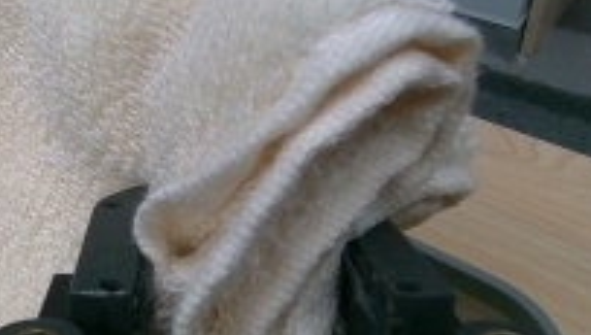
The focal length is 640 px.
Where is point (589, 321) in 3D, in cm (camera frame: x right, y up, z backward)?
(13.5, -7.3, -32.1)

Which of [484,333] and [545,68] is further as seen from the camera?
[545,68]

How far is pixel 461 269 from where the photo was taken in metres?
0.238

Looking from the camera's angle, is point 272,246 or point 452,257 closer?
point 272,246

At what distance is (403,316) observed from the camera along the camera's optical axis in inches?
3.00

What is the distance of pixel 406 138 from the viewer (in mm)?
86

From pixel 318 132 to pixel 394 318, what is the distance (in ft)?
0.077

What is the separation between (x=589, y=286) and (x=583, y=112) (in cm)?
108.1

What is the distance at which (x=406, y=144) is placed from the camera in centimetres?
8.6

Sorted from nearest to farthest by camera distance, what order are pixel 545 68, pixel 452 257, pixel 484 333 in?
pixel 484 333
pixel 452 257
pixel 545 68

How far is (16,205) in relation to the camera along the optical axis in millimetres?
88

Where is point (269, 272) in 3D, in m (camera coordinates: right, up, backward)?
(-0.004, -0.013, -0.081)

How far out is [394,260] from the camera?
8.3 cm

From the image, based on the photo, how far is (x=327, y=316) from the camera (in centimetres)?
8.6

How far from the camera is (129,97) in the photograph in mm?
87

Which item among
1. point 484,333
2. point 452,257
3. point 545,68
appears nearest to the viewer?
point 484,333

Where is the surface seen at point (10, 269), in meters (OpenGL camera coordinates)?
(-0.041, -0.015, -0.086)

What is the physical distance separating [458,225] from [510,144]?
0.075 meters

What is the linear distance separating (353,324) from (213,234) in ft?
0.071

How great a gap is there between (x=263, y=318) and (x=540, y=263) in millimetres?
296

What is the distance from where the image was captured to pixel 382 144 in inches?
3.33
